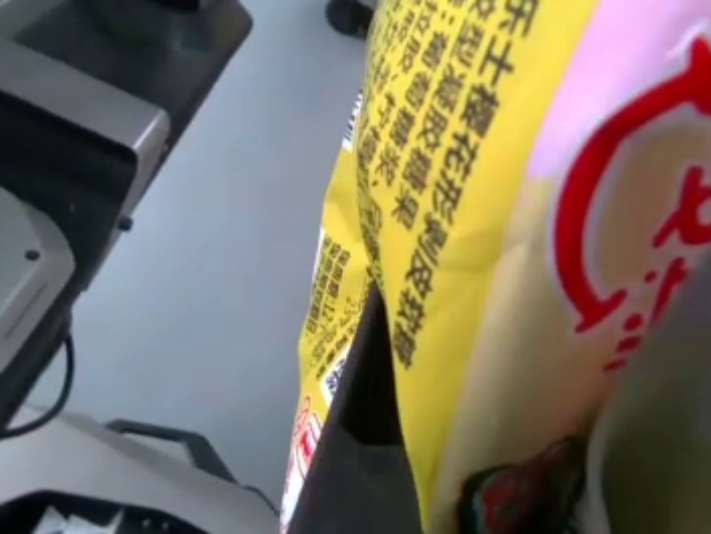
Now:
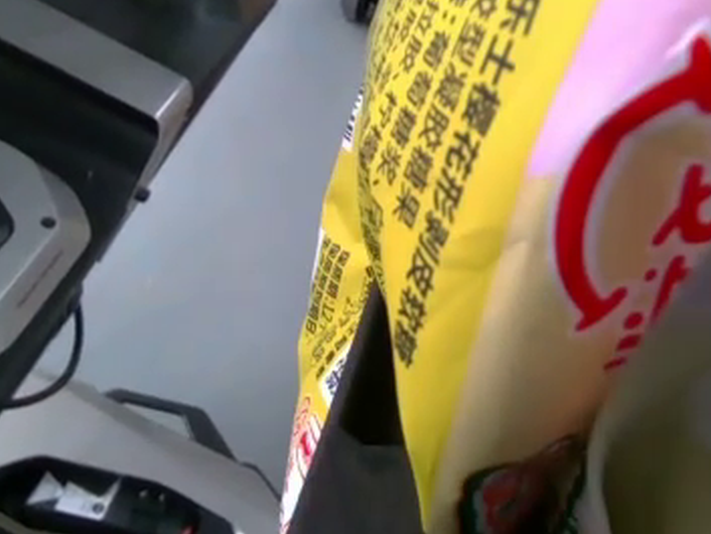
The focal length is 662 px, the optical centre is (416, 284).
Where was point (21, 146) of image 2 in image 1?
[4, 183]
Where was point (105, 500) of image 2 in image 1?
[109, 531]
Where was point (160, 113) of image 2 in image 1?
[138, 145]
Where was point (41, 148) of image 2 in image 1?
[23, 184]
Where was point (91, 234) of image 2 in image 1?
[75, 265]
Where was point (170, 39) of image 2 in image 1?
[147, 72]
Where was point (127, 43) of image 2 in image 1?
[104, 78]
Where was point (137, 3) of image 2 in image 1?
[113, 39]
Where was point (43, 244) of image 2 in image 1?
[27, 277]
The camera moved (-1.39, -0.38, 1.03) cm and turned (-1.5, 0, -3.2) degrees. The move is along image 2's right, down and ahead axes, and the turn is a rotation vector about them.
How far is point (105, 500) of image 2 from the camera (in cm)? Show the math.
Same point in image 1: (109, 531)
Lens distortion: small
With the camera's turn undone = (109, 531) rotated by (1.5, 0, 3.2) degrees = (99, 494)
Disparity in x = 99 − 105 = -6 px, too small to triangulate
Depth by eye ≈ 86.3 cm
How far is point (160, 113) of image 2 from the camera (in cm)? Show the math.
Same point in image 1: (138, 145)
Lens distortion: small
With the camera's turn undone = (138, 145) rotated by (1.5, 0, 3.2) degrees = (145, 111)
Disparity in x = 145 − 160 = -15 px
Pixels from centre = 145 − 416 = -271 px
Depth = (focal length × move right − pixels from centre × move ahead) ÷ disparity = (662 × (-1.39) − (-271) × 1.03) ÷ (-15) = (-920.18 − (-279.13)) ÷ (-15) = -641.05 ÷ (-15) = 42.7 cm
